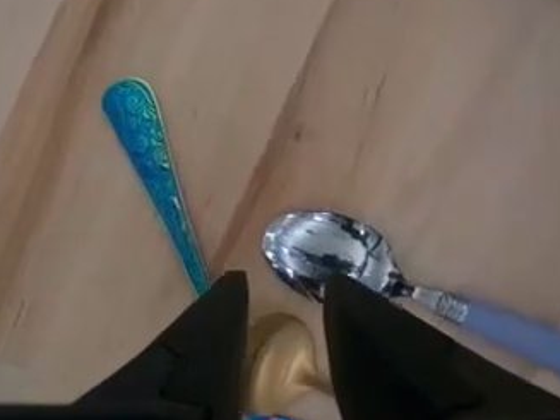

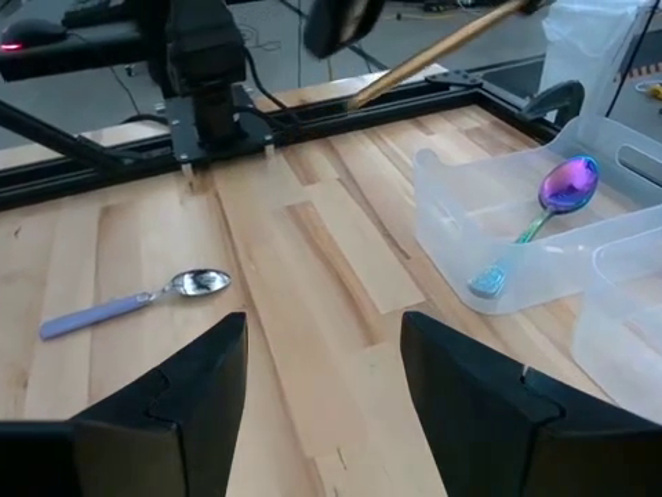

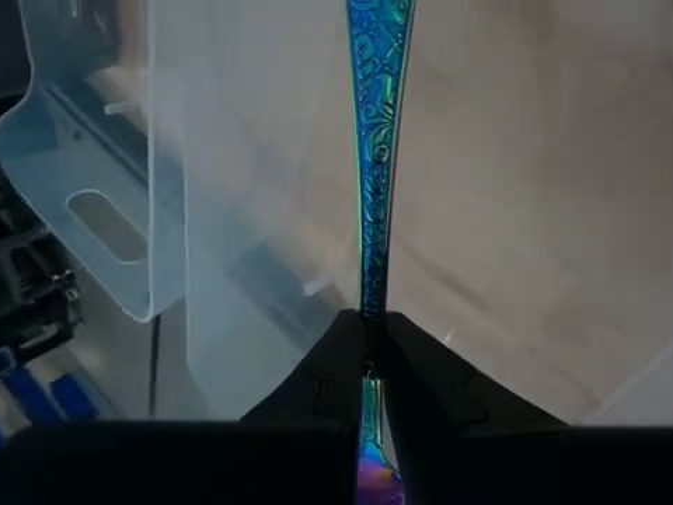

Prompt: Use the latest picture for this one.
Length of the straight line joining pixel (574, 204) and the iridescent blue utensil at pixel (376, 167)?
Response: 80 millimetres.

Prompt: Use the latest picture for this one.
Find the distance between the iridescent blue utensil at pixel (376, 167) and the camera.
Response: 88 millimetres.

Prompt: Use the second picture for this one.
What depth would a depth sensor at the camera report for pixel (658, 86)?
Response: 2614 millimetres.

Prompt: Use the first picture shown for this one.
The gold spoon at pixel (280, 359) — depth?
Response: 209 millimetres.

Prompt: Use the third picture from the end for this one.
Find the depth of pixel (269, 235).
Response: 214 millimetres.

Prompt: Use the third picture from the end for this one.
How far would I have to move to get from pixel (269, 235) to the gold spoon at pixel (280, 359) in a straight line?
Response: 46 millimetres.

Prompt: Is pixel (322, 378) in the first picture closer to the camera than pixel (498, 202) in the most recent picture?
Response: No.

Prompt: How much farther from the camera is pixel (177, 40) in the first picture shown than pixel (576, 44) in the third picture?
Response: 86 millimetres.

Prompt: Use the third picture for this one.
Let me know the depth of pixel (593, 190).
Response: 132 millimetres.

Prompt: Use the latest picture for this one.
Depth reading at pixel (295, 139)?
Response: 200 millimetres.

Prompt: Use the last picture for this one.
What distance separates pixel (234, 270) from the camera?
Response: 235 millimetres.

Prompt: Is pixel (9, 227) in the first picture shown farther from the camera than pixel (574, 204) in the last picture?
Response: Yes.

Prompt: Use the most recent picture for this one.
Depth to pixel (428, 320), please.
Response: 192 millimetres.

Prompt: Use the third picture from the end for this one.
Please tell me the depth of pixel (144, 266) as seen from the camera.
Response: 208 millimetres.

